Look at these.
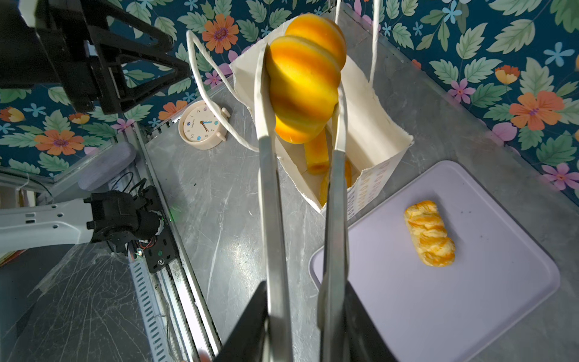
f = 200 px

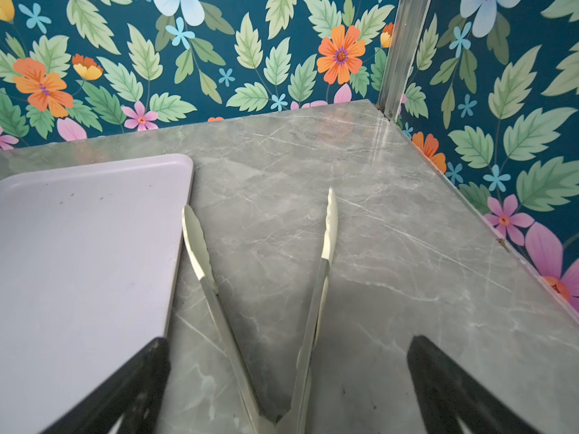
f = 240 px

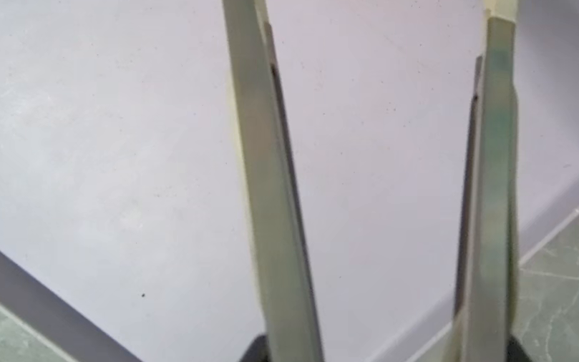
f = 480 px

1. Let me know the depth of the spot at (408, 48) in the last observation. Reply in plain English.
It's 0.193 meters away.
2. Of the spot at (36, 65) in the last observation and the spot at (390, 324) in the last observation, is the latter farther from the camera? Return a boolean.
true
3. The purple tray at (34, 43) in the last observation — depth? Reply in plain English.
Estimated at 0.202 meters.
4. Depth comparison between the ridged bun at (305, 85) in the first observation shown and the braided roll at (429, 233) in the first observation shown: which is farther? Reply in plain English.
That's the braided roll.
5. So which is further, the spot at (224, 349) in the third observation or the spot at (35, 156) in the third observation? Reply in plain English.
The spot at (224, 349) in the third observation.
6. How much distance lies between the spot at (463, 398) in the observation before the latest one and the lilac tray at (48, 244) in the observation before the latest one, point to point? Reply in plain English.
The distance is about 0.369 meters.
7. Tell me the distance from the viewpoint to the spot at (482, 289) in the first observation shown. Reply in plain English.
The depth is 0.369 meters.
